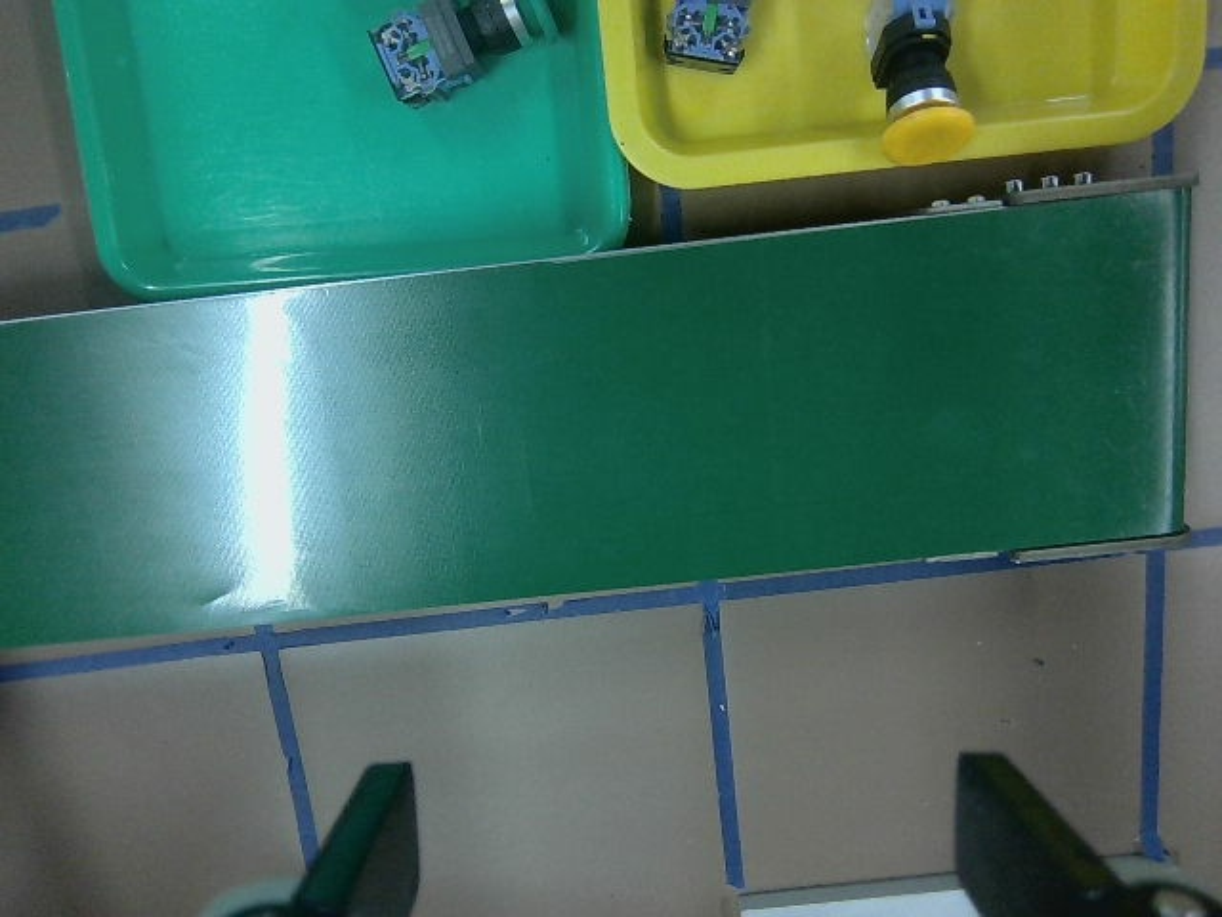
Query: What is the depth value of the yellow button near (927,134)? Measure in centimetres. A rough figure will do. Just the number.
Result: 37
